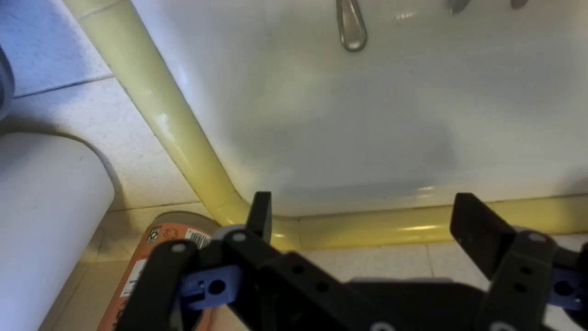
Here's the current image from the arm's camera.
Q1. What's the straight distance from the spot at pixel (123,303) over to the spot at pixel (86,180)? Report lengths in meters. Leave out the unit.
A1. 0.083

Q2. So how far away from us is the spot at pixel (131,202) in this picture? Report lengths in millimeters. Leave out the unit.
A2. 267

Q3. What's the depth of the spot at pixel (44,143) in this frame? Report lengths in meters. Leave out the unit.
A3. 0.207

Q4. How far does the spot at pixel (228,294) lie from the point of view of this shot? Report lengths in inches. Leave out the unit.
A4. 4.6

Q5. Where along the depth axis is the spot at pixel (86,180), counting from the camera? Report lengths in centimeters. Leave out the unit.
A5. 21.6

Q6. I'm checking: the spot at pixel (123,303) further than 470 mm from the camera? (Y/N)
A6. N

